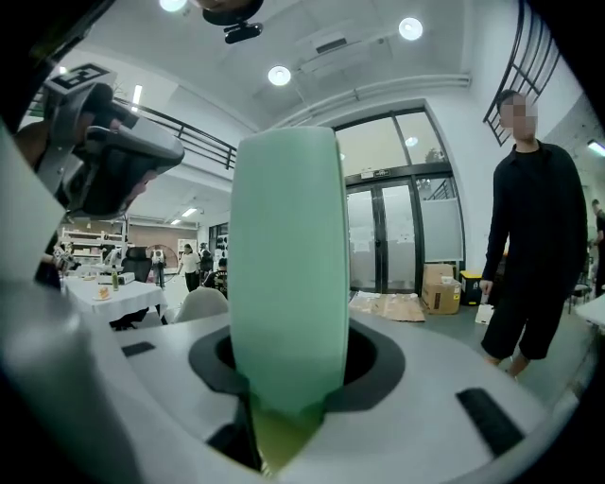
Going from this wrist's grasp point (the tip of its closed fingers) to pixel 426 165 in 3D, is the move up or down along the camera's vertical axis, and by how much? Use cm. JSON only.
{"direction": "up", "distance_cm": 145.8}

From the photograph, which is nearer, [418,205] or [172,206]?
[418,205]

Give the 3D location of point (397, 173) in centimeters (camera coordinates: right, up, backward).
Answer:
(185.5, 128.0, -234.1)

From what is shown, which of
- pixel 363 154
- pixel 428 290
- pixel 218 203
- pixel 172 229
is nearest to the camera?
pixel 428 290

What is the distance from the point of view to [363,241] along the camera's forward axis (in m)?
2.717

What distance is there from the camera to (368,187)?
8.823 feet

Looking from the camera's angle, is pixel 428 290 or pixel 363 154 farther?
pixel 363 154

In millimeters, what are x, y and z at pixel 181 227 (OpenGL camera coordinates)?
(-5779, 559, -5646)

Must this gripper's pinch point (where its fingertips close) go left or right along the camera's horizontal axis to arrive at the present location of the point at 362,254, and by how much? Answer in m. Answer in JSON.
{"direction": "right", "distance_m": 1.208}

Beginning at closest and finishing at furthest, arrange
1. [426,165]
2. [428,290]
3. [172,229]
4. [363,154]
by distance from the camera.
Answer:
[428,290], [426,165], [363,154], [172,229]

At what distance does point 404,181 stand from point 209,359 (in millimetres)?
3288

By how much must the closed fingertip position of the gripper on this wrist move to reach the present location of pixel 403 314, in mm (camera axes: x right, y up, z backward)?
(1409, -998, -1502)

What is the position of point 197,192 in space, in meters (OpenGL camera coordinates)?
(-2.358, 1.045, -2.690)

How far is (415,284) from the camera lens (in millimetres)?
2159

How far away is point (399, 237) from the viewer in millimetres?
2369

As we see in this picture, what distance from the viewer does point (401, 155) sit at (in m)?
2.363

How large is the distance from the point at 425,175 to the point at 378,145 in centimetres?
121.3

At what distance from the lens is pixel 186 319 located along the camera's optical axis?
635 mm

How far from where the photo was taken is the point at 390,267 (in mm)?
2419

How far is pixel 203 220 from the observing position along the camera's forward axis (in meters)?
5.777

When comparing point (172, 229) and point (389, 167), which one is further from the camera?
point (172, 229)

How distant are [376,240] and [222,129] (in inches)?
170.04

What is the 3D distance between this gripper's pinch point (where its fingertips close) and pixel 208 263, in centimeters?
458.1

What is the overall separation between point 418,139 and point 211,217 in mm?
7312

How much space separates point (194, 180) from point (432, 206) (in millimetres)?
4377

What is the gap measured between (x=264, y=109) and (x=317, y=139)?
520.7 centimetres

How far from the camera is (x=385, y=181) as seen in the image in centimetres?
251.4
